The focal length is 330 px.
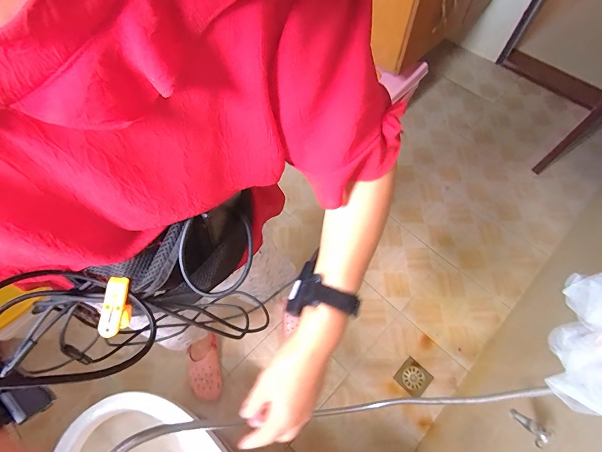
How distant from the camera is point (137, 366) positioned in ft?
3.71

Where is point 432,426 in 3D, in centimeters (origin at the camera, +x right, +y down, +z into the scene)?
(42.0, 63.9, 104.7)

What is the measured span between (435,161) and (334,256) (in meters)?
1.35

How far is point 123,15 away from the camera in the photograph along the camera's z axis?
6.46 inches

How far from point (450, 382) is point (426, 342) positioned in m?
0.14

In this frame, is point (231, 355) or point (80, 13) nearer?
point (80, 13)

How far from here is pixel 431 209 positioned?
1.42 meters

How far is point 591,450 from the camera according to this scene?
0.50 m

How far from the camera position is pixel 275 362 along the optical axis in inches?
14.15

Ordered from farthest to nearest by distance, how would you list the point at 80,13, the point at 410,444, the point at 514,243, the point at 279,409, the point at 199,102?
the point at 514,243
the point at 410,444
the point at 279,409
the point at 199,102
the point at 80,13

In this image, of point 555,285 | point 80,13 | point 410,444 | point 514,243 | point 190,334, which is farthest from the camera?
point 514,243

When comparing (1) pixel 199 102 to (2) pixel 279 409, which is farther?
(2) pixel 279 409

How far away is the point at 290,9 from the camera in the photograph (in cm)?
19.5

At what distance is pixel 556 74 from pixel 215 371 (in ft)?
7.56

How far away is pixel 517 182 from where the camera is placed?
1.50 metres

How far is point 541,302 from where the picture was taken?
1.17 metres

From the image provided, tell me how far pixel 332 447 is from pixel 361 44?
46.38 inches

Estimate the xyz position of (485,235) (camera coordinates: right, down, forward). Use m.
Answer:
(0.768, 0.039, 1.363)

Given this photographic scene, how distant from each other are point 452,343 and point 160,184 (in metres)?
1.22

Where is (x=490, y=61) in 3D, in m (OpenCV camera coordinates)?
(1.059, -0.920, 1.833)

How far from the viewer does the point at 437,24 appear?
1.29 meters

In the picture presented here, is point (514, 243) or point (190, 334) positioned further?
point (514, 243)

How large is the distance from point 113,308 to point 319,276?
8.11 inches
